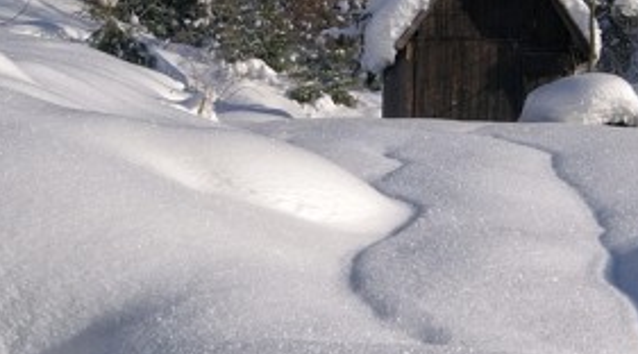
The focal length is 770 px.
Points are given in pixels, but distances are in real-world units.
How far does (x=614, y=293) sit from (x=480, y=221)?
765mm

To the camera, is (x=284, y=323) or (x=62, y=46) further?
(x=62, y=46)

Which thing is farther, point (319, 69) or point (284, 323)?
point (319, 69)

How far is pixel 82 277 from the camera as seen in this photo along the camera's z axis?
240 centimetres

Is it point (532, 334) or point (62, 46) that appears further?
point (62, 46)

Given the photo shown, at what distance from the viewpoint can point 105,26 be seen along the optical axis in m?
19.4

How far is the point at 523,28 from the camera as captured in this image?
463 inches

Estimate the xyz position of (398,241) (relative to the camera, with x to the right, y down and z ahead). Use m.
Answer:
(0.33, 0.26, 3.06)

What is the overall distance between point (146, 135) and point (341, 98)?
18420 mm

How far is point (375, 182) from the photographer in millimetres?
3991

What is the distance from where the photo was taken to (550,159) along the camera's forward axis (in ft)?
15.2

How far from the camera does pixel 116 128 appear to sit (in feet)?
11.6

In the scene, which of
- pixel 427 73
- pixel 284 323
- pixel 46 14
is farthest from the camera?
pixel 46 14

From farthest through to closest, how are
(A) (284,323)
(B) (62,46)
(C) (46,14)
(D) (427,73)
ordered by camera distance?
(C) (46,14)
(D) (427,73)
(B) (62,46)
(A) (284,323)

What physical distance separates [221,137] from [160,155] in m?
0.39

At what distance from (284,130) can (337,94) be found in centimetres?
1633

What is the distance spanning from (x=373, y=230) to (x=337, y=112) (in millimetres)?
17540

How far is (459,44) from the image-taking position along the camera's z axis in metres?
11.9

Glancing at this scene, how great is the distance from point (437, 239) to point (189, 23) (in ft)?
79.7

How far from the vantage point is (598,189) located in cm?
394

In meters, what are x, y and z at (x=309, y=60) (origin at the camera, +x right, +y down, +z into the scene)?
(-0.21, -3.63, 23.74)

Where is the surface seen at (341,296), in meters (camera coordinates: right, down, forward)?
(0.08, 0.38, 2.50)

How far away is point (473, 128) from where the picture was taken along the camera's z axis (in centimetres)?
646
